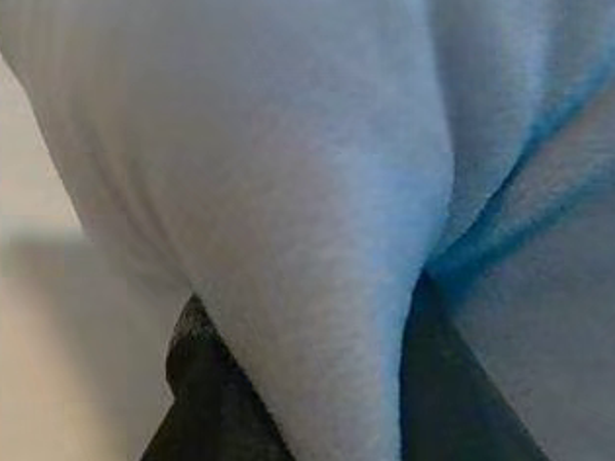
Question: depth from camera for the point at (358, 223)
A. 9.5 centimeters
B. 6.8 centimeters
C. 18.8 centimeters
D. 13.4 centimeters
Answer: B.

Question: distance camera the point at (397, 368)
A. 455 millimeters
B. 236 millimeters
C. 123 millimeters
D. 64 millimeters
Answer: D.

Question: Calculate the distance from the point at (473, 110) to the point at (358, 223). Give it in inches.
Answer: 0.9 inches

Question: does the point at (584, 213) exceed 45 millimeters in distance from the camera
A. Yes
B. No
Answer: A.

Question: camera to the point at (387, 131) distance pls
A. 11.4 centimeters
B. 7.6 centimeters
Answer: B.

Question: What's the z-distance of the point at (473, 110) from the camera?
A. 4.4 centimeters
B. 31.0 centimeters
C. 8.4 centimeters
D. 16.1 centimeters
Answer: C.

